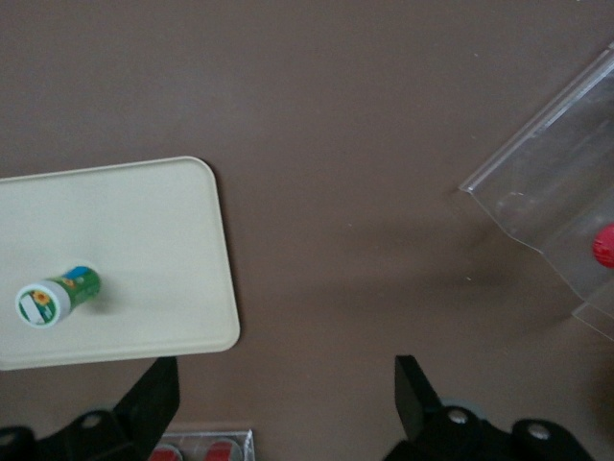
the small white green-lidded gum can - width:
5.1 cm
